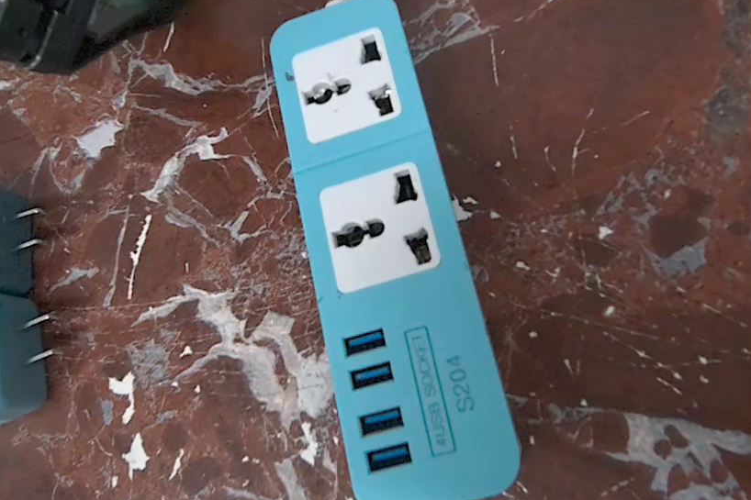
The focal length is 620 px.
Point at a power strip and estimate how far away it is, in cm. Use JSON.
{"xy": [432, 451], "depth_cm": 17.8}
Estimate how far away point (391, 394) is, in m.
0.185
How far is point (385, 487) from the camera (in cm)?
17.8
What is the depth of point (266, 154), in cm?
25.2
